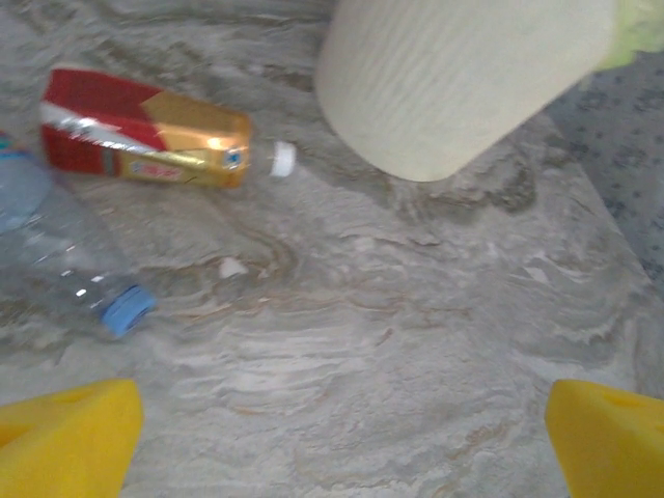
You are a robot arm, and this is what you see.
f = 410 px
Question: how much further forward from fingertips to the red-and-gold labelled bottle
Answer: About 0.223 m

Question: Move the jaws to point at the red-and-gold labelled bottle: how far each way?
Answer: 0.139 m left, 0.018 m up

